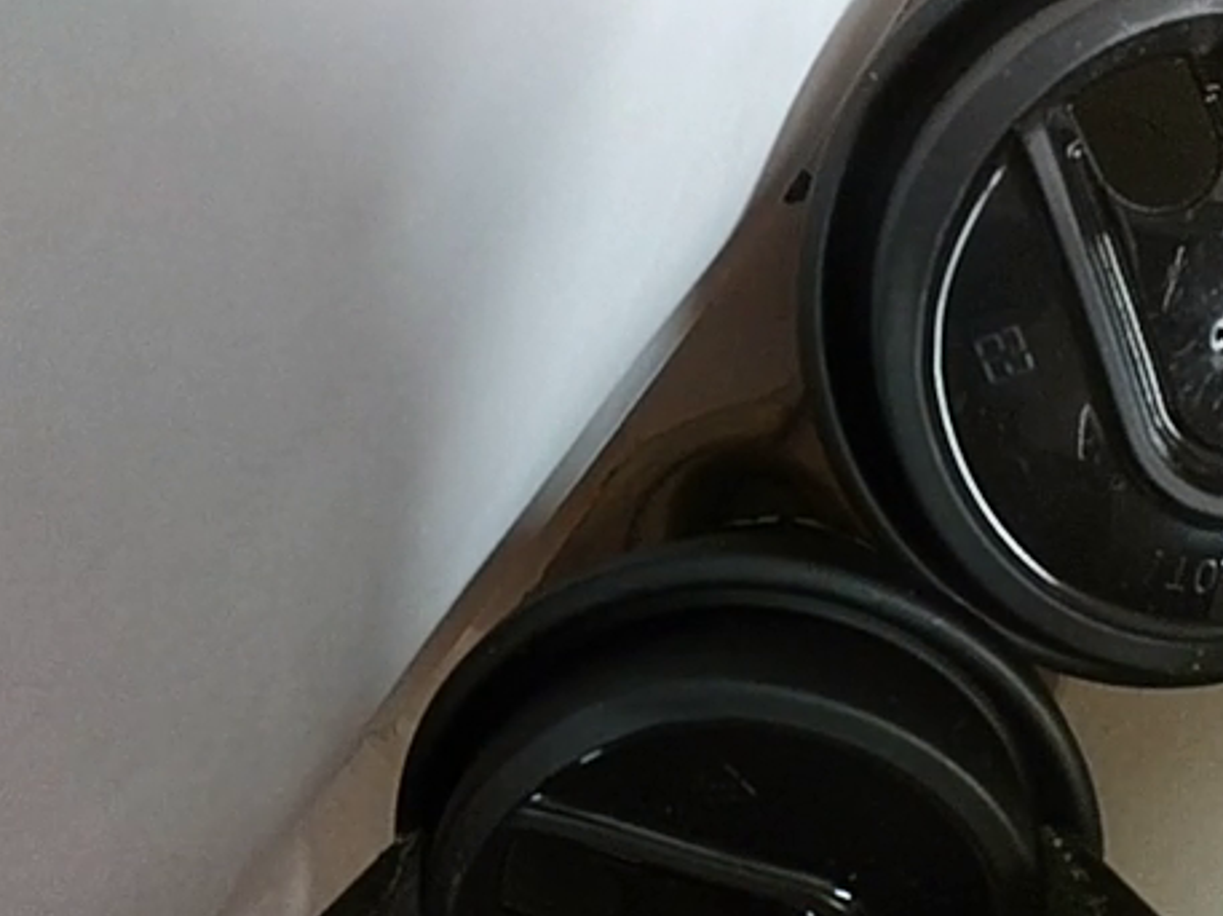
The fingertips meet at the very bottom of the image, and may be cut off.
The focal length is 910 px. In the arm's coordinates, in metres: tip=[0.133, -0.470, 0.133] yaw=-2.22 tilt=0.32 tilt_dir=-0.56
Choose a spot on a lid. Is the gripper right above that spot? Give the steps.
Lid: pixel (734, 796)
Where the gripper would land: (731, 890)
Offset right in the picture ≈ 0.001 m
Offset up in the picture ≈ 0.017 m
Picture right, in the arm's axes = (cos(yaw), sin(yaw)) = (cos(-2.22), sin(-2.22)) = (-0.605, -0.797)
Picture up, in the arm's axes = (-sin(yaw), cos(yaw)) = (0.797, -0.605)
Move = offset right × picture right + offset up × picture up = 0.001 × (-0.605, -0.797) + 0.017 × (0.797, -0.605) = (0.013, -0.011) m
Goal = tip + move = (0.133, -0.470) + (0.013, -0.011) = (0.146, -0.481) m
Length of the move = √(0.013² + (-0.011)²) = 0.017 m
Lined up (within 0.02 m)? 0.017 < 0.02, so yes
